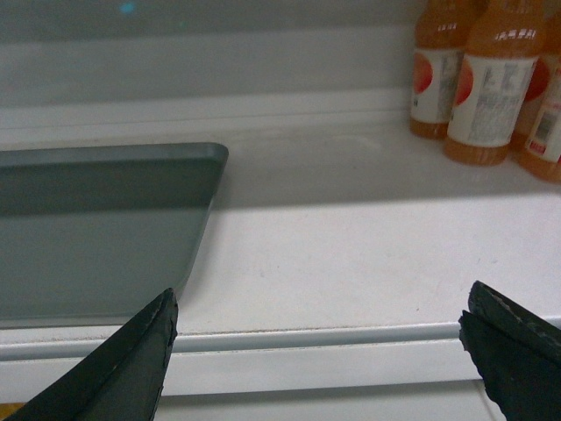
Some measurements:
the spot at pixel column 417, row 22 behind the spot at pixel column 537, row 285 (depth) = 15.8 centimeters.
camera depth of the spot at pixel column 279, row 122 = 49.7 centimeters.
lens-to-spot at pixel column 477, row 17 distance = 36.0 centimeters.
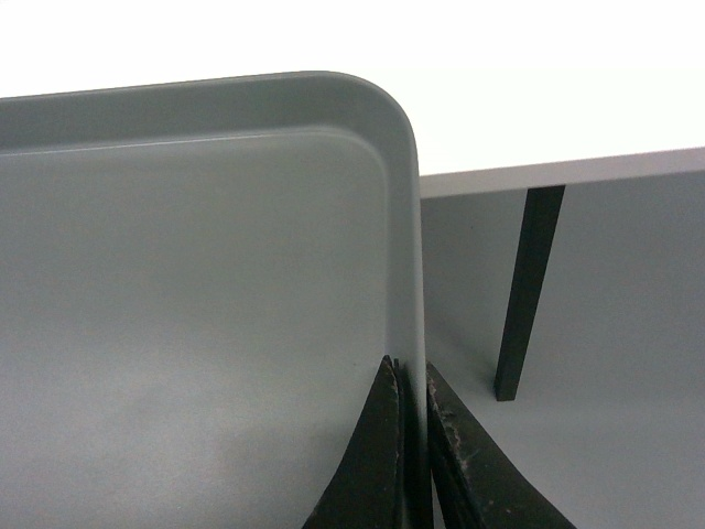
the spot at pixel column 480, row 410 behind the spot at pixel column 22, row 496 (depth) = 77.1 centimeters.
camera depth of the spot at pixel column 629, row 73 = 27.3 centimeters.
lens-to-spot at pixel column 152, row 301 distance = 12.0 centimeters.
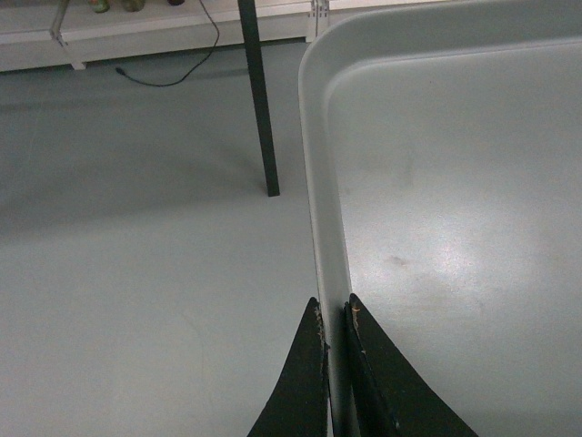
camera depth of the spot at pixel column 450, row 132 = 12.9 centimeters.
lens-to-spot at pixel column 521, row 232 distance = 10.8 centimeters.
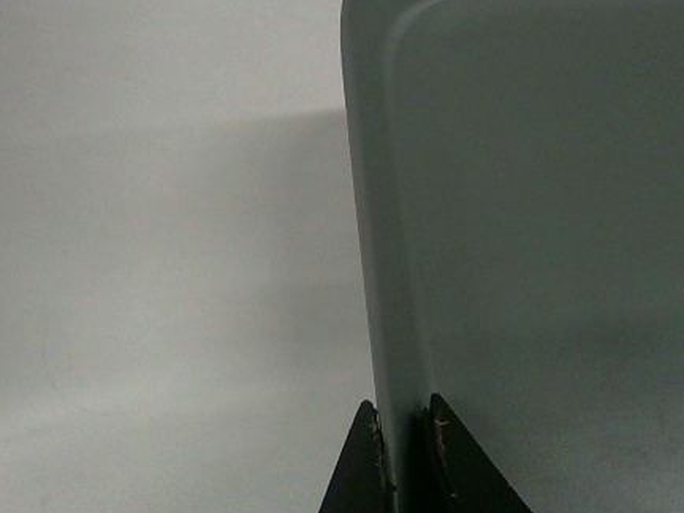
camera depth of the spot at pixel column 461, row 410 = 10.4 centimeters.
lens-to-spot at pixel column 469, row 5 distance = 14.7 centimeters.
